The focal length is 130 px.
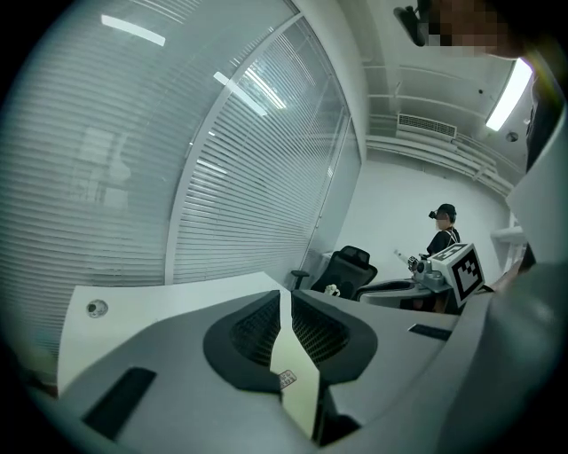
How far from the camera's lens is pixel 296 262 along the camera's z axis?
1.201 m

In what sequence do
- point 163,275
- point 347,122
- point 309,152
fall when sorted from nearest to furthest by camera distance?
point 163,275
point 309,152
point 347,122

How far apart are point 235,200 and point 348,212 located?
1.958 m

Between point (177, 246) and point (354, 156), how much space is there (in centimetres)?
205.6

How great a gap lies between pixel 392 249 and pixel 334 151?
171.2 centimetres

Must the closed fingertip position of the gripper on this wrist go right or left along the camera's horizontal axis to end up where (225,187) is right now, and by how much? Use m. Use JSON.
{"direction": "left", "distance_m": 0.241}

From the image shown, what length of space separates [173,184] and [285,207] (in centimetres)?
60.3

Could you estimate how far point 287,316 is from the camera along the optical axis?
1.468 feet

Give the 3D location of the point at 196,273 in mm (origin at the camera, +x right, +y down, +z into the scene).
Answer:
(-379, 207, 497)

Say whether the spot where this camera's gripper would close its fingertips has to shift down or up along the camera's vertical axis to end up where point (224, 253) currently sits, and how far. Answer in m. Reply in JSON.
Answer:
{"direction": "down", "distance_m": 0.075}

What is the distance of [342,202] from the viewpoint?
1.669 m

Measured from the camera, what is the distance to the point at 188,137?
316mm

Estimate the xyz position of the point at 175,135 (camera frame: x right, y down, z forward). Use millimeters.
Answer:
(-322, -266, 282)

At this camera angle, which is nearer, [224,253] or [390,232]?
[224,253]

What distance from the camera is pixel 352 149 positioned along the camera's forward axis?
1.462m

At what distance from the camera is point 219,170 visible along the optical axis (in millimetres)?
450

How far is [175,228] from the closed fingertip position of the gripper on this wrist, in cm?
44.9

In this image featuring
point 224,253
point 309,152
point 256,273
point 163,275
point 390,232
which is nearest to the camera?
point 163,275

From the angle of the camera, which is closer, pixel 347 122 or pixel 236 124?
pixel 236 124

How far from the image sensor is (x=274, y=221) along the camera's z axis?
0.790 metres

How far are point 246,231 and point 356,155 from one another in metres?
1.859

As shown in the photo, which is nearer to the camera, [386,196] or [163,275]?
[163,275]

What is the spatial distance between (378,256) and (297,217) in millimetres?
1665

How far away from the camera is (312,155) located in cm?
87.3

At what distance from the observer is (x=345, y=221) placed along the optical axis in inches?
81.15

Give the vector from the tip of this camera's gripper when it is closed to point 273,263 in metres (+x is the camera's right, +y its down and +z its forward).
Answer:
(-0.087, 0.220, 0.819)

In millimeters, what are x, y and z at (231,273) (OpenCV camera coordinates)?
(-280, 252, 649)
